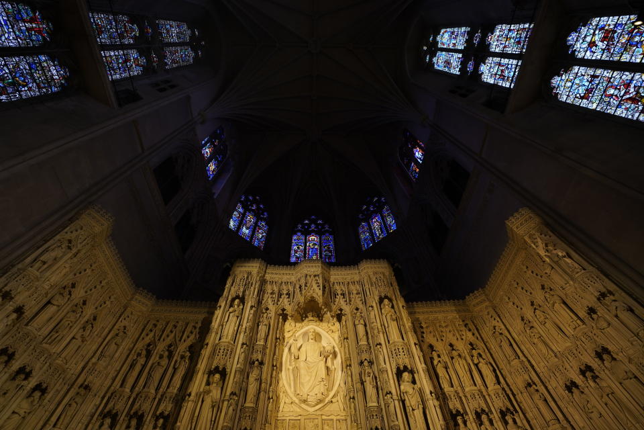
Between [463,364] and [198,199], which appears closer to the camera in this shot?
[463,364]

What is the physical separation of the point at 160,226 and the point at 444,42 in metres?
12.8

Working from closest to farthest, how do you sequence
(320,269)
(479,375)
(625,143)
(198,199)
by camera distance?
(625,143)
(479,375)
(320,269)
(198,199)

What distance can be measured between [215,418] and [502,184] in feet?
25.4

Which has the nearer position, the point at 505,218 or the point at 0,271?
the point at 0,271

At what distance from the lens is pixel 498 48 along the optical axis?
10.3 meters

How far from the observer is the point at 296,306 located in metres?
7.84

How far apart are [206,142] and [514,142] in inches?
474

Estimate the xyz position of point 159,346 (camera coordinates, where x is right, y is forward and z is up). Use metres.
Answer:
(-3.60, 7.31, -2.90)

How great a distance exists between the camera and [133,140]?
8.47 metres

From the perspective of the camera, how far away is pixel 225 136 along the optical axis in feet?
54.5

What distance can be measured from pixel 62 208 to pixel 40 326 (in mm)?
2028

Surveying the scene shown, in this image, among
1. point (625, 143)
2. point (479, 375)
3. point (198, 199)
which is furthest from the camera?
point (198, 199)

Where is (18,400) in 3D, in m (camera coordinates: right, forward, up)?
(-4.45, 4.84, -2.71)

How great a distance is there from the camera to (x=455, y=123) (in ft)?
34.6

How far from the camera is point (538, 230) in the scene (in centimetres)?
629

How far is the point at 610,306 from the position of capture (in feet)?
15.8

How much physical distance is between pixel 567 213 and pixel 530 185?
3.93 ft

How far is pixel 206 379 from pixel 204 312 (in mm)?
2345

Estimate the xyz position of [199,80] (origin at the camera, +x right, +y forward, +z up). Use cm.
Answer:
(-474, 1277, 521)

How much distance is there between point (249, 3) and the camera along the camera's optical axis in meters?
13.8

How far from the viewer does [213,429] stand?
5.30 metres

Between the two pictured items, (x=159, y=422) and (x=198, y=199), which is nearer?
(x=159, y=422)
